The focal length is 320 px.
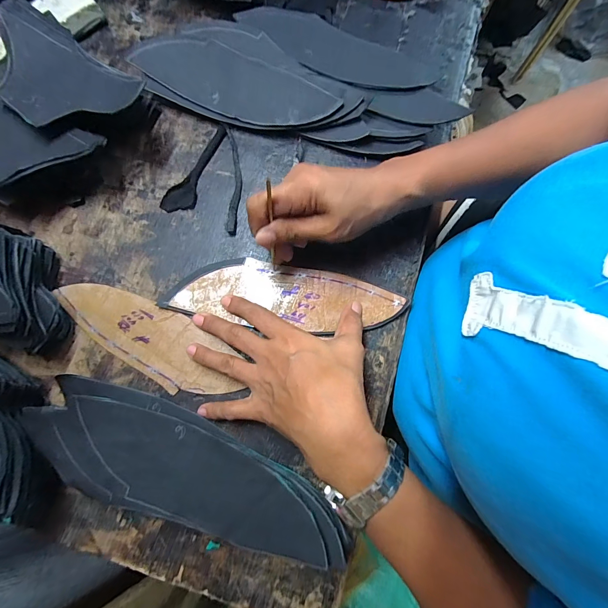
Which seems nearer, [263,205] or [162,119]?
[263,205]

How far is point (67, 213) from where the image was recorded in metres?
0.330

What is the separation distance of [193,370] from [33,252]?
0.177m

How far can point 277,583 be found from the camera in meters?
0.258

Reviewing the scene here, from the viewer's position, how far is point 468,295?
0.727 ft

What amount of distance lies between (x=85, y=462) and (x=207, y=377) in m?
0.109

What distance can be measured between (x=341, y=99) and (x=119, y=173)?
243 millimetres

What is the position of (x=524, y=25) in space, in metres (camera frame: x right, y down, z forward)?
(0.736, -0.929, 1.068)

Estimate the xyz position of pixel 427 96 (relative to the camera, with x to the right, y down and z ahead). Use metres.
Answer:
(0.130, -0.217, 0.334)

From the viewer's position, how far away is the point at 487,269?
0.685 feet

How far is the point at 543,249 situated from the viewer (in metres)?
0.181

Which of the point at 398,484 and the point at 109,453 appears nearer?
the point at 398,484

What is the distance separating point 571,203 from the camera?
180mm

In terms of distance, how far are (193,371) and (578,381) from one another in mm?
273

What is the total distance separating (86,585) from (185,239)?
0.445 m

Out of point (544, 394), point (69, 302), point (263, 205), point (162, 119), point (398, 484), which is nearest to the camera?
point (544, 394)

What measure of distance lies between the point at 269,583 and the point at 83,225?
0.372 m

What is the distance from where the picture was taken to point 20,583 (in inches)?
13.08

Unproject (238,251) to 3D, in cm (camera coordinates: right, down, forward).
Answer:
(-6.5, -5.2, 31.9)

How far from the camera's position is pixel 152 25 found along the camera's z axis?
37.6cm

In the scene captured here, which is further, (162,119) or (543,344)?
(162,119)

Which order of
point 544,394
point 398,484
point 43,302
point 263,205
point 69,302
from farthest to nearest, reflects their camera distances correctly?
point 69,302 > point 43,302 > point 263,205 > point 398,484 > point 544,394

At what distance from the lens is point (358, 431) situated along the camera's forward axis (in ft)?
0.652
